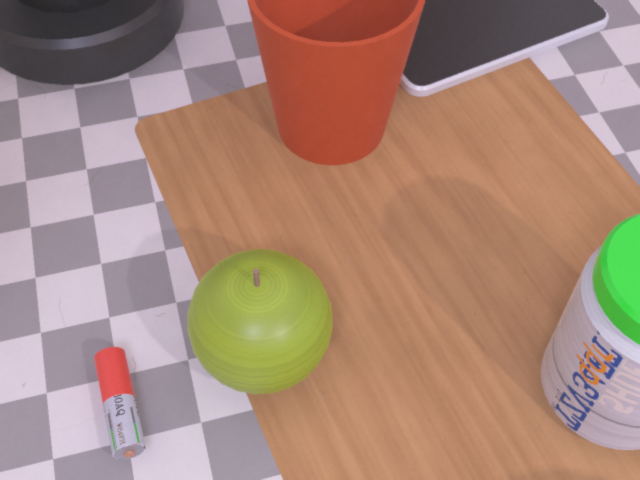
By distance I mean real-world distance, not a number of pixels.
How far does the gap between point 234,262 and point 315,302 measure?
0.129 ft

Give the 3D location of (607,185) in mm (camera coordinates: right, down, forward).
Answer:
(159, -30, 470)

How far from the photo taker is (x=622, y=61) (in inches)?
20.83

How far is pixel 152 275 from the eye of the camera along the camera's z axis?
43.1 cm

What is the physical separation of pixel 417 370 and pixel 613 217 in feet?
0.474

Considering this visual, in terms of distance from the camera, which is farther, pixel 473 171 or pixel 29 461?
pixel 473 171

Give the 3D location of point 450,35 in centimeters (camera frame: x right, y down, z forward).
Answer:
(8.1, -12.7, 52.9)

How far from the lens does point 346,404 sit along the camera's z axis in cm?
39.0

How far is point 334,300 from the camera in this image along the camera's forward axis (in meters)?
0.423

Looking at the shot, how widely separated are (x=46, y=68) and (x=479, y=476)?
0.331 m

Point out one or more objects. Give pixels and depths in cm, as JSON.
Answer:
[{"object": "cup", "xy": [333, 78], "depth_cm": 40.9}, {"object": "battery", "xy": [119, 403], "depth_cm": 37.4}]

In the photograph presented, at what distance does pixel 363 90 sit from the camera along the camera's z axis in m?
0.421

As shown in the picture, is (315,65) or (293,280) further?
(315,65)

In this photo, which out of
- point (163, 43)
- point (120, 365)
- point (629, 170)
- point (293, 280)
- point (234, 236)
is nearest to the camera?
point (293, 280)

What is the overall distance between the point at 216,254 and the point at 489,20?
23.9 centimetres

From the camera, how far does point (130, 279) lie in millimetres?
430

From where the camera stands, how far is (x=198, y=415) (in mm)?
387

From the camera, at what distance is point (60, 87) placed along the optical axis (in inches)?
20.07
